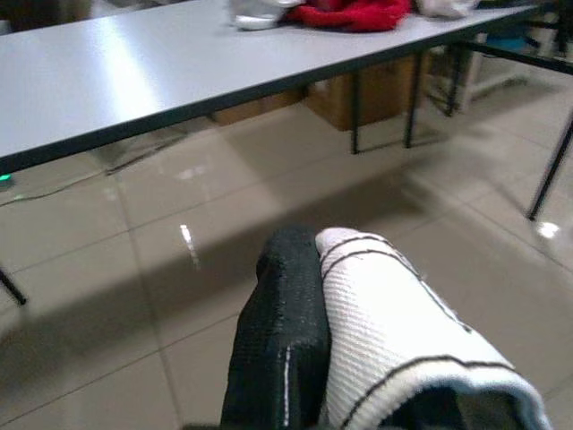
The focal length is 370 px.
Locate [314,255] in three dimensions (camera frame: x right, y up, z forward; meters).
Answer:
(0.005, -0.008, 0.075)

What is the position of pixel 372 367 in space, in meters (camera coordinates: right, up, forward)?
(0.016, -0.029, 0.071)

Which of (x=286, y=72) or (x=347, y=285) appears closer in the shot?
(x=347, y=285)

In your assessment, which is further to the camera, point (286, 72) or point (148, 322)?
point (148, 322)

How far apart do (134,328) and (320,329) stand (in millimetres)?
1046

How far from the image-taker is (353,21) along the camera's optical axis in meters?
0.529

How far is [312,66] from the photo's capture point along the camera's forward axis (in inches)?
17.38

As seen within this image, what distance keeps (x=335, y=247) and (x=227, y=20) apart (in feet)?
2.366

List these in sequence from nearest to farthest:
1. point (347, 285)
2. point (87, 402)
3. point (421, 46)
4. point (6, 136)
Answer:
point (347, 285), point (6, 136), point (421, 46), point (87, 402)

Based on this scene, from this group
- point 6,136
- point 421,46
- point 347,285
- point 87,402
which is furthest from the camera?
point 87,402

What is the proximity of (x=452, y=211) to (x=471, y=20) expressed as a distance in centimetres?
78.5

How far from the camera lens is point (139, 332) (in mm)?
971

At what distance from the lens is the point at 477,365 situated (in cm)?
7.2

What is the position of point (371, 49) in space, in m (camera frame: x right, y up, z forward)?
(0.107, 0.218, 0.470)

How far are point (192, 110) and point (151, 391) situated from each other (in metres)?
0.734

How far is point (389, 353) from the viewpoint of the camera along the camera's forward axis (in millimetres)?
71

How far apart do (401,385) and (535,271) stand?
1.162 m

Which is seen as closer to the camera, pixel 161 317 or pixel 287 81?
pixel 287 81

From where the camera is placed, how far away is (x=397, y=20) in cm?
52.6

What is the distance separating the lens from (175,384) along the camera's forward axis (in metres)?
0.865

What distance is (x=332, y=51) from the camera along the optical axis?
47.9 cm

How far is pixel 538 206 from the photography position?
1124mm

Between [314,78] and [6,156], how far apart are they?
33.1 centimetres
